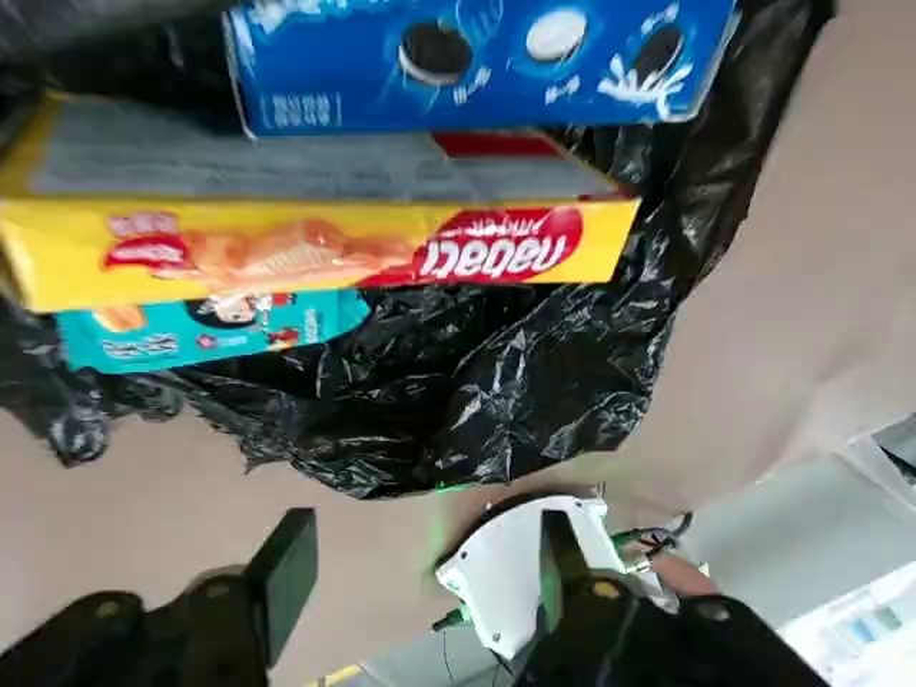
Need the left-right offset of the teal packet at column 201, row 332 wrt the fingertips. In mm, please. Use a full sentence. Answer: The arm's lateral step to align the jaws with the teal packet at column 201, row 332 is 106 millimeters left.
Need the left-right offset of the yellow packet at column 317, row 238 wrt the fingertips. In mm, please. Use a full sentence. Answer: The arm's lateral step to align the jaws with the yellow packet at column 317, row 238 is 34 millimeters left.
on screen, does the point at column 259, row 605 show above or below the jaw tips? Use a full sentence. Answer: The point at column 259, row 605 appears below the jaw tips in the image.
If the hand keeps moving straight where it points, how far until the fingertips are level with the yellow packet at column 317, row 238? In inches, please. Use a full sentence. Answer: Looking down the gripper's axis, the fingertips are behind the yellow packet at column 317, row 238 by 0.6 inches.
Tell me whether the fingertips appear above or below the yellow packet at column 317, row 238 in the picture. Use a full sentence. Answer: In the picture, the fingertips are below the yellow packet at column 317, row 238.
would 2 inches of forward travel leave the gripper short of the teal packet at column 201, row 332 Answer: yes
